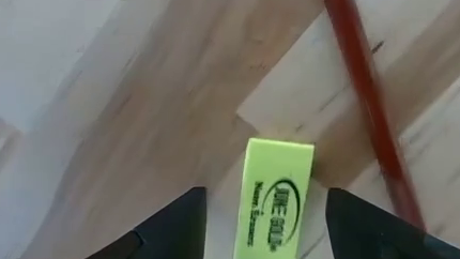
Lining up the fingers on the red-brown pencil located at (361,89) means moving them 0.026 m right and 0.036 m up.
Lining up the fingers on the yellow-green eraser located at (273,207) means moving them 0.000 m right and 0.001 m down.
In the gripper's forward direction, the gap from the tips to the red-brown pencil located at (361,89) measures 0.006 m.
